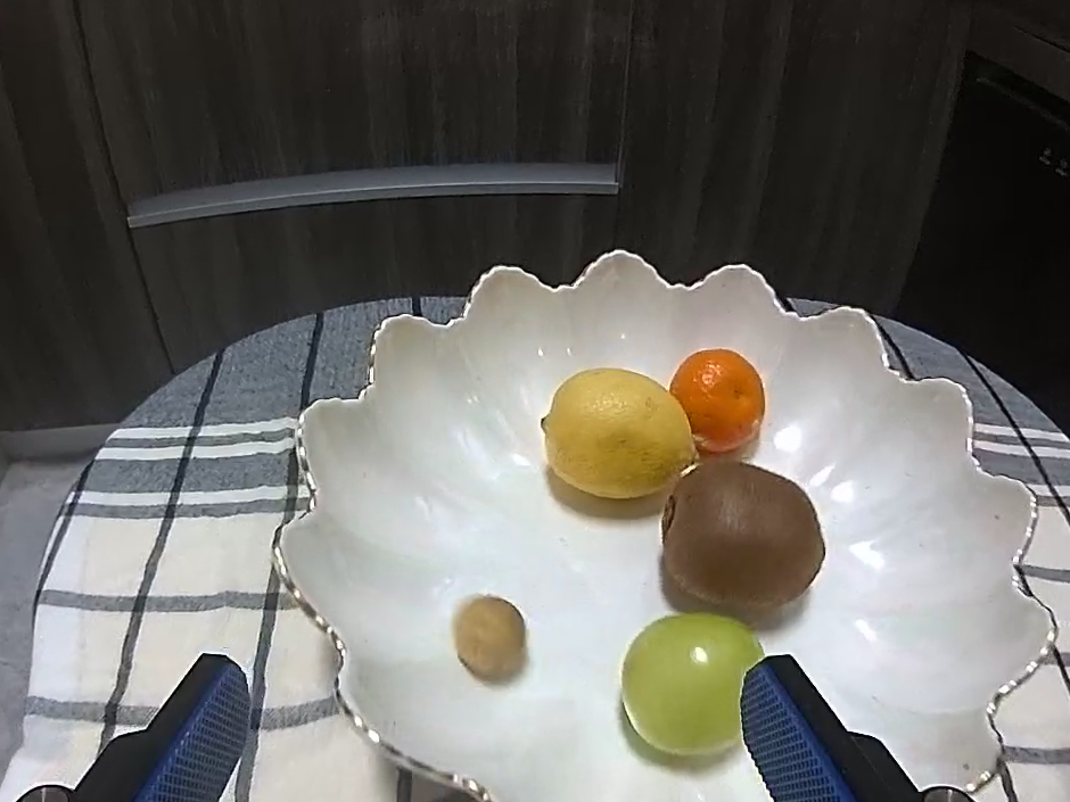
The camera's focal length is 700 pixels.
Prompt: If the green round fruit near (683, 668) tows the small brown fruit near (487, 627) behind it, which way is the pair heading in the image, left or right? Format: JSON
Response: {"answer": "right"}

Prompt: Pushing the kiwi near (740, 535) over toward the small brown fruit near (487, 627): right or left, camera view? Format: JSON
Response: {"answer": "left"}

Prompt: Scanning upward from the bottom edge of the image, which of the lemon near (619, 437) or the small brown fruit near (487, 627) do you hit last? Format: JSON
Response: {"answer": "the lemon"}

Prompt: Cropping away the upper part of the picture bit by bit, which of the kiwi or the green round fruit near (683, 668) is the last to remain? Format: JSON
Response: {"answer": "the green round fruit"}

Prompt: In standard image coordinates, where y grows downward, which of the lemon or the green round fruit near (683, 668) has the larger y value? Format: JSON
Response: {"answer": "the green round fruit"}

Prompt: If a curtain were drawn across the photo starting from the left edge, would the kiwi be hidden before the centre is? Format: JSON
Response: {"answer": "no"}

